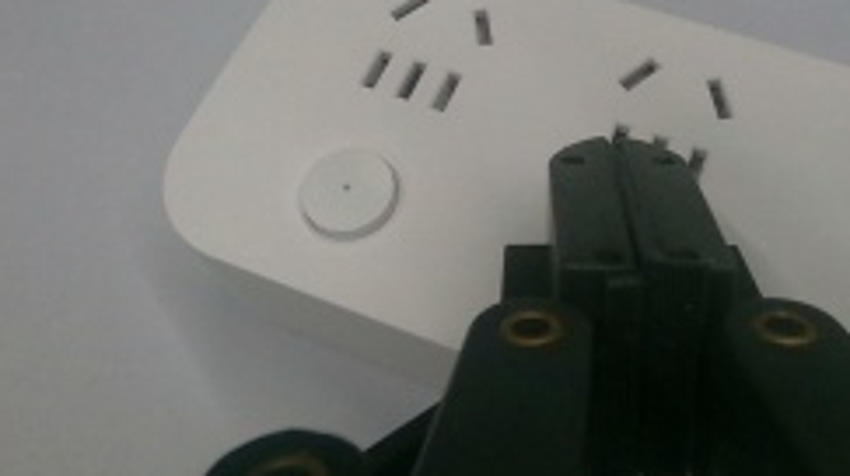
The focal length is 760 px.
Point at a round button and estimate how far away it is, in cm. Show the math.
Pixel: (348, 194)
Edges: (305, 217), (392, 173)
Apparent span = sqrt((392 - 305)^2 + (217 - 173)^2) = 97 px
Actual span: about 1.5 cm
Depth = focal length * actual span / apparent span = 760 * 1.5 / 97 = 11.8 cm
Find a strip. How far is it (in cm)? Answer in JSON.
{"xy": [316, 71], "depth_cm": 12.8}
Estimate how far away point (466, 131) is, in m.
0.123
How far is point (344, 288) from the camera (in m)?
0.111
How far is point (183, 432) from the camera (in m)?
0.131
